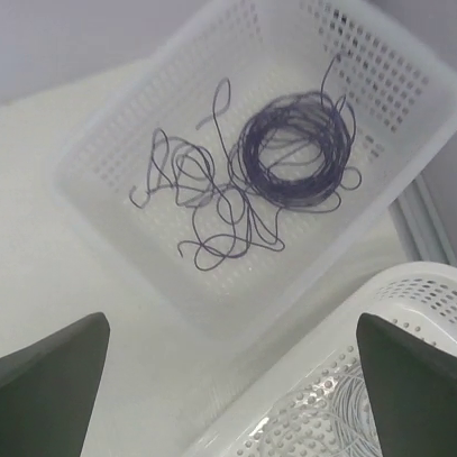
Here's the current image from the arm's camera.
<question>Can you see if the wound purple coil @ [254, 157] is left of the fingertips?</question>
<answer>no</answer>
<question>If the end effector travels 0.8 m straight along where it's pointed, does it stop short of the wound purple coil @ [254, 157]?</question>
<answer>no</answer>
